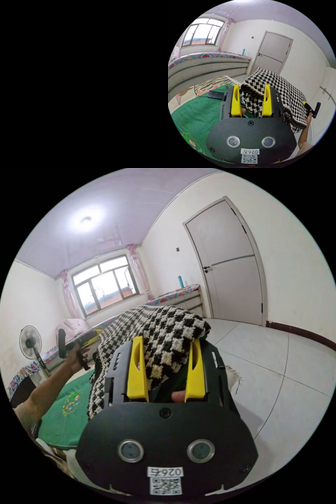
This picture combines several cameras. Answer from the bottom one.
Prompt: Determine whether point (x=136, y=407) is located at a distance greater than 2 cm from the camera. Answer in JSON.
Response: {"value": true}

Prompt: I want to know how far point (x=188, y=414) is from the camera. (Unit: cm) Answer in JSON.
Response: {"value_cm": 4.3}

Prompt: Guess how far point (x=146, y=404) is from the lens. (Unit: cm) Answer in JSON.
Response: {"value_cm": 4.8}

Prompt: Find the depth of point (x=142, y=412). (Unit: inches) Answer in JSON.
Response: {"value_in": 1.7}

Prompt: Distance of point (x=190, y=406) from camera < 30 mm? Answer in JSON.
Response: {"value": false}

